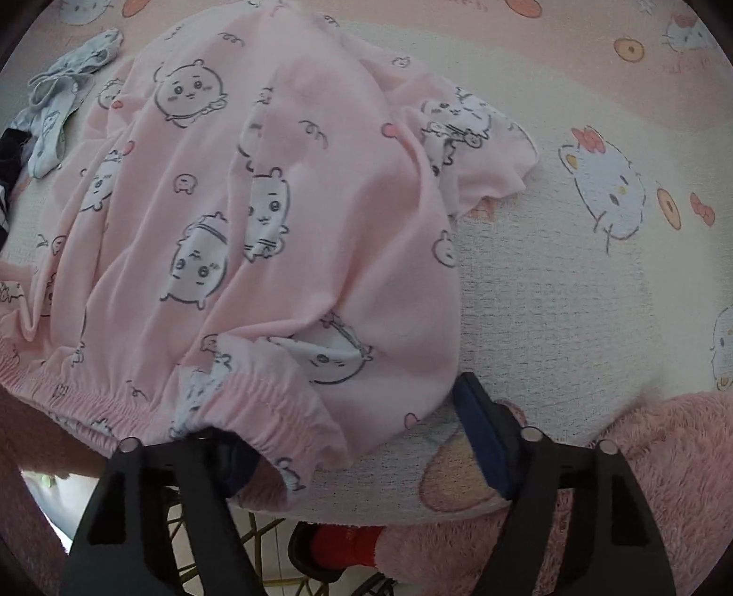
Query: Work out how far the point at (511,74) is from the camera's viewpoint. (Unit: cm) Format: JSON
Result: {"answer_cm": 21.3}
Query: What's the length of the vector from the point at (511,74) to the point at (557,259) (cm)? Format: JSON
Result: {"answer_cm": 22.5}
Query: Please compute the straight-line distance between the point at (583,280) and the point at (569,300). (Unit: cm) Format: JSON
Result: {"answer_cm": 2.3}
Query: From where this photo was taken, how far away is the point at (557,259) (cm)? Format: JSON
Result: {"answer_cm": 16.1}
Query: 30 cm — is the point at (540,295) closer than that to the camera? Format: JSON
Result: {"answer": true}
